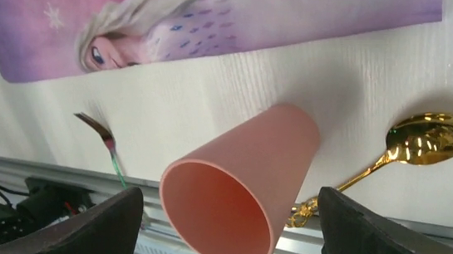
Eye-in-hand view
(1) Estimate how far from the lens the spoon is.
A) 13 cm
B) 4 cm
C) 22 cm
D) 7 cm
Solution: C) 22 cm
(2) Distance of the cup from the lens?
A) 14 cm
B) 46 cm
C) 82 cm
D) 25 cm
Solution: D) 25 cm
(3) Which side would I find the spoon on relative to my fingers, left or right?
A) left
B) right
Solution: B) right
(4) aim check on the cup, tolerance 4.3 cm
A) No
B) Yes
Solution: A) No
